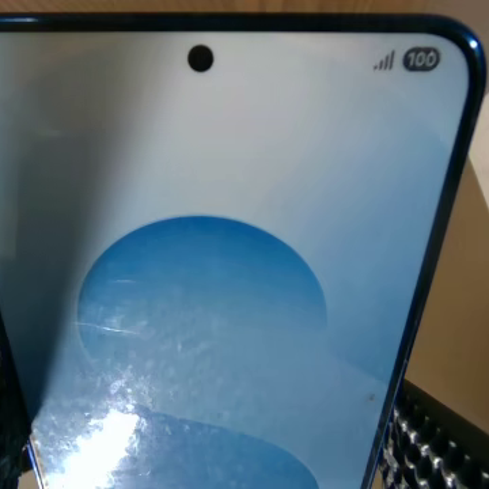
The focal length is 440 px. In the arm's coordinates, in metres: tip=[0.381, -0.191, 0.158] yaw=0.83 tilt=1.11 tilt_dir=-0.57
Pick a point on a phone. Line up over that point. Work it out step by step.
Phone: pixel (205, 160)
Where the gripper would land: (199, 400)
Offset right in the image ≈ 0.016 m
Offset up in the image ≈ 0.032 m
Image right, in the arm's axes = (cos(yaw), sin(yaw)) = (cos(0.83), sin(0.83)) = (0.675, 0.738)
Image up, in the arm's axes = (-sin(yaw), cos(yaw)) = (-0.738, 0.675)
Move = offset right · image right + offset up · image up = 0.016 · (0.675, 0.738) + 0.032 · (-0.738, 0.675) = (-0.013, 0.033) m
Target = tip + move = (0.381, -0.191) + (-0.013, 0.033) = (0.368, -0.158) m
Length of the move = √((-0.013)² + 0.033²) = 0.035 m
Already lined up (within 0.02 m)? 0.035 ≥ 0.02, so no
